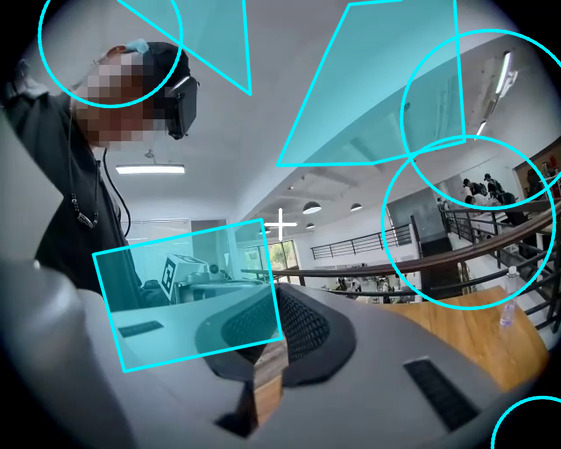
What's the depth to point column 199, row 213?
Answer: About 2.97 meters
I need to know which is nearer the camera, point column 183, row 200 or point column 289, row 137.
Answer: Point column 289, row 137
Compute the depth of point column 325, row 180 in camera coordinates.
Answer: About 4.78 meters
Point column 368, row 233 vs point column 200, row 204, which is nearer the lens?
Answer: Point column 200, row 204
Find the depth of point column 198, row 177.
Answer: About 3.10 meters
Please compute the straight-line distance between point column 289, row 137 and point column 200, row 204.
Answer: About 2.68 meters
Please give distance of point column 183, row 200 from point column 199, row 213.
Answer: About 0.52 meters
